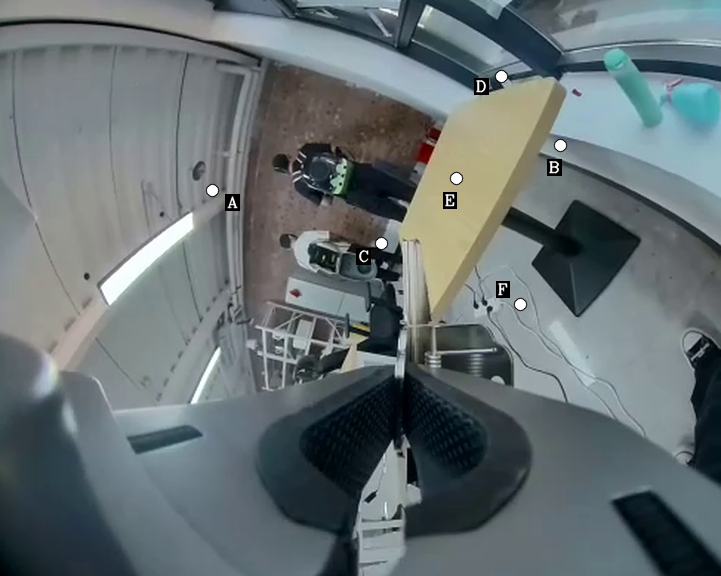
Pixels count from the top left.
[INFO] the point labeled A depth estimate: 112.2 inches.
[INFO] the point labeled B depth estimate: 23.0 inches.
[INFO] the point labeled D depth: 30.7 inches.
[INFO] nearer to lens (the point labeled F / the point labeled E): The point labeled E.
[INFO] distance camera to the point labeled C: 138.9 inches.
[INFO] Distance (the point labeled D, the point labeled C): 111.6 inches.
